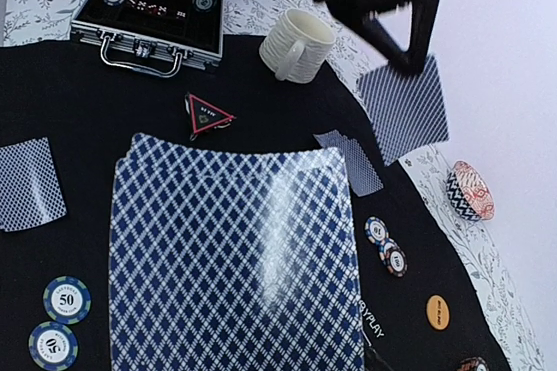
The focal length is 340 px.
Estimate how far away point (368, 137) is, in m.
0.516
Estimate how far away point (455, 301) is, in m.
0.408
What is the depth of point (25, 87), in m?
0.310
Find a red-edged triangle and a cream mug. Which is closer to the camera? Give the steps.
Red-edged triangle: pixel (206, 116), depth: about 38.6 cm
Cream mug: pixel (295, 47), depth: about 44.0 cm
Comparison: 38.6 < 44.0
Closer: red-edged triangle
